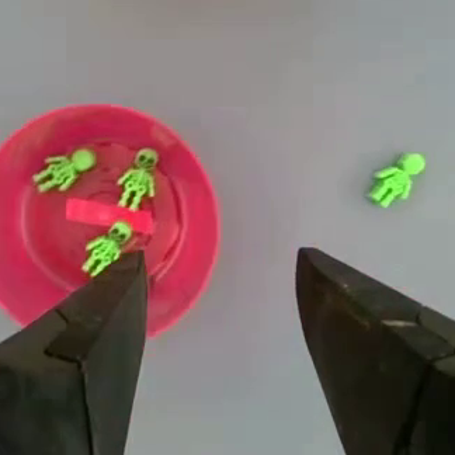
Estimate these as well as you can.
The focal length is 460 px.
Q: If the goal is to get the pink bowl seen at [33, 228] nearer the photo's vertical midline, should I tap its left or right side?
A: left
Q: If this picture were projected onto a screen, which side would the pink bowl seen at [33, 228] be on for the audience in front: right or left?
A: left
